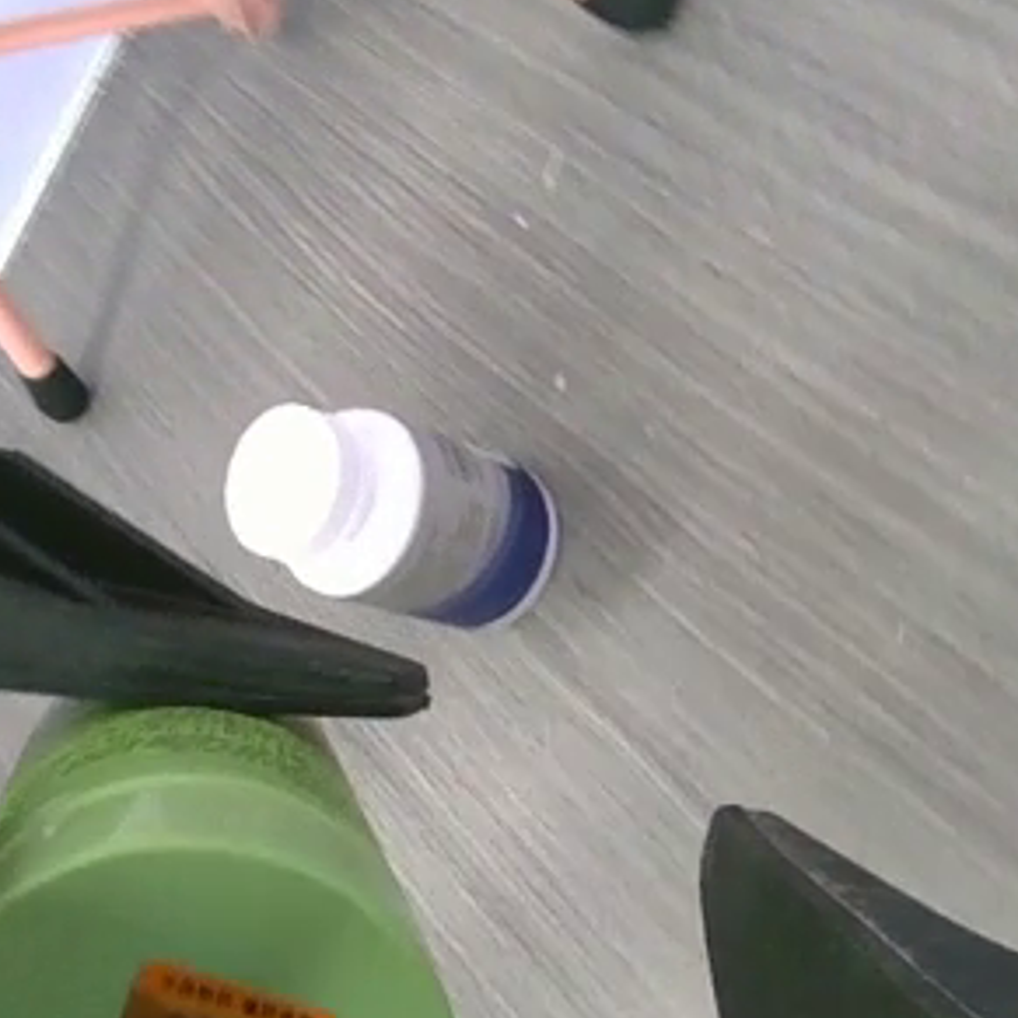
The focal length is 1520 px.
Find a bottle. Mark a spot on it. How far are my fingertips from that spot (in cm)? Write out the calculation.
Where the fingertips would meet: at (313, 834), depth ≈ 14.9 cm
Bottle: at (414, 526), depth ≈ 38.4 cm
Ahead = object depth - fingertip depth = 38.4 - 14.9 = 23.5 cm
Right of the fingertips ≈ 2.1 cm
Down from the fingertips ≈ -5.1 cm
Distance = √(ahead² + right² + down²) = √(23.5² + 2.1² + (-5.1)²) = 24.1 cm
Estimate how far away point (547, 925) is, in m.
0.412
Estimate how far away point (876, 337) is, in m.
0.369
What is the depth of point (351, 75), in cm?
51.6
